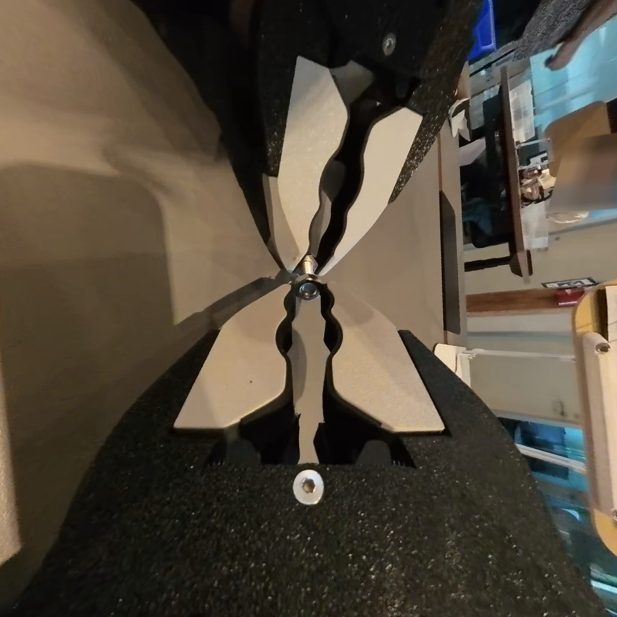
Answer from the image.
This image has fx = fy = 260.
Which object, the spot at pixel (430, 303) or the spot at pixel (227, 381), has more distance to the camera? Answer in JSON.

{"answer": "spot at pixel (430, 303)"}

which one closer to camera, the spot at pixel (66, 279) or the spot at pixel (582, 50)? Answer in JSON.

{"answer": "spot at pixel (66, 279)"}

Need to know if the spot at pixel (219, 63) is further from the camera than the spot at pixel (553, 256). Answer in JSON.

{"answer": false}

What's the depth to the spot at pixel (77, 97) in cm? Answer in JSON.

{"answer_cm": 9.3}

